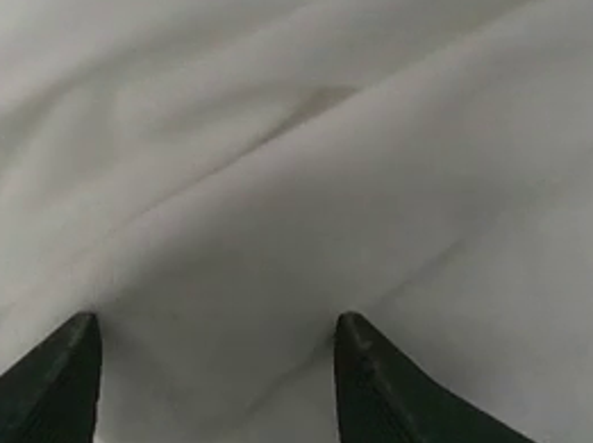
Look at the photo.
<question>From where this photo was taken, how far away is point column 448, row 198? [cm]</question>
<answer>Somewhere near 15.2 centimetres.</answer>
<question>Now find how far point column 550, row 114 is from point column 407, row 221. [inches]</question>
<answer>Roughly 1.1 inches in a straight line.</answer>
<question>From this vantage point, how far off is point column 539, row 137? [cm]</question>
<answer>Roughly 14.7 centimetres from the viewpoint.</answer>
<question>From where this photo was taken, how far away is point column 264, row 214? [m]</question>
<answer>0.154 metres.</answer>
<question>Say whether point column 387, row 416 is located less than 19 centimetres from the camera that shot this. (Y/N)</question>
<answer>Y.</answer>
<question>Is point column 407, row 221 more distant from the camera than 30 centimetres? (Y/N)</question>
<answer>N.</answer>
